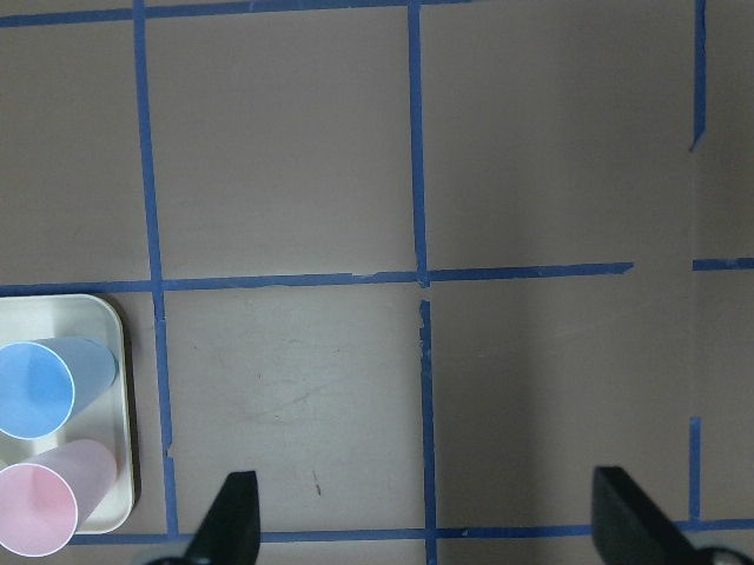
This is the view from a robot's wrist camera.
**Left or right of the gripper: the cup at column 51, row 491?**
left

**From the fingertips, how far forward (along the gripper axis) is the cup at column 51, row 491, in centimetres? Digits only.**
28.2

